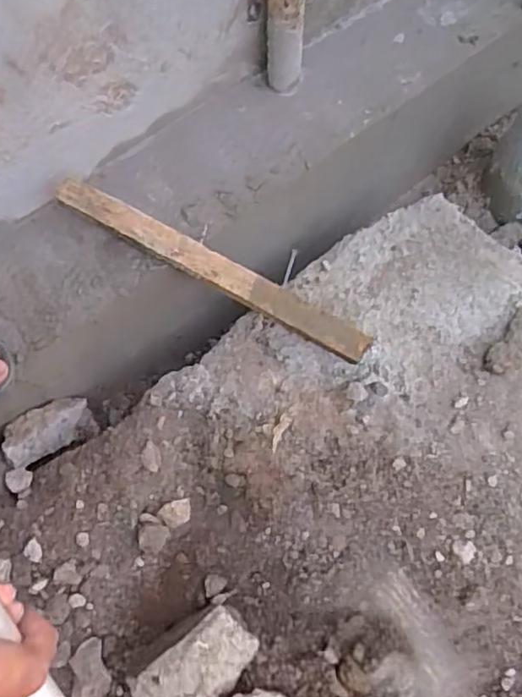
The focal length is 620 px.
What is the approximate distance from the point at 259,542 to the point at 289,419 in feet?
0.50

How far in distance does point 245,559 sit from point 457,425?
1.029ft

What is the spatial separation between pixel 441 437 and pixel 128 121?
1.883 ft

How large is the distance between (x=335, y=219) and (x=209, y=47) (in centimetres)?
32.8

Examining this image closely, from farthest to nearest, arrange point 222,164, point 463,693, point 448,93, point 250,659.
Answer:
1. point 448,93
2. point 222,164
3. point 463,693
4. point 250,659

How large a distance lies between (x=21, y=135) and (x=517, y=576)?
769 millimetres

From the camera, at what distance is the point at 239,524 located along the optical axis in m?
0.76

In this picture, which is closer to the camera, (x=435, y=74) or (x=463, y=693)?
(x=463, y=693)

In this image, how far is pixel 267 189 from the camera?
2.743 feet

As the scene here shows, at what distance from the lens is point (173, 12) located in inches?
27.84

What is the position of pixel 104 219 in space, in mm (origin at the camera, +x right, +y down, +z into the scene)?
(-193, -159, 762)

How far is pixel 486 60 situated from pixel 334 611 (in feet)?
2.69

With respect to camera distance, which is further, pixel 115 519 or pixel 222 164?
pixel 222 164

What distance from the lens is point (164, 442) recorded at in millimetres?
786

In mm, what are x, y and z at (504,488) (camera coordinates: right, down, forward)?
(302, 172, 777)

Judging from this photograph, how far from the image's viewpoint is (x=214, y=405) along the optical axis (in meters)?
0.81

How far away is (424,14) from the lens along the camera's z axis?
37.11 inches

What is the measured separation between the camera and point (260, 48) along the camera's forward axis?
2.810 ft

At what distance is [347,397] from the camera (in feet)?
2.67

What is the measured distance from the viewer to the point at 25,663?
40.2cm

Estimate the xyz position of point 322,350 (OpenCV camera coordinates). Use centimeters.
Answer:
(8.2, 0.2, 83.1)

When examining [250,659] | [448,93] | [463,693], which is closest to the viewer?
[250,659]
